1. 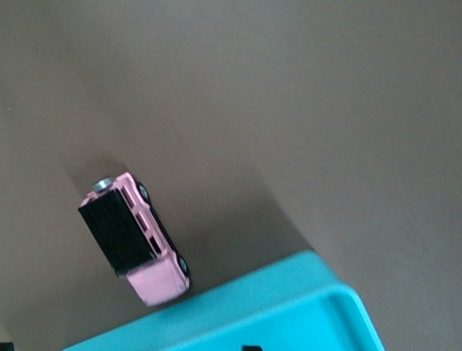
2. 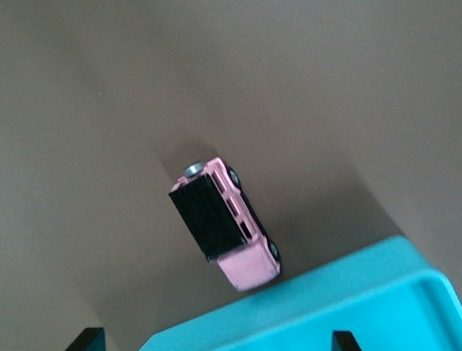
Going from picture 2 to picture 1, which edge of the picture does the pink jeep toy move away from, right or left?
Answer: Right
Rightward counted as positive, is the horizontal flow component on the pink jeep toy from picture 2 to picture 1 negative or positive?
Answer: Negative
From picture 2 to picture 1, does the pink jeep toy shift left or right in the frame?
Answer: Left
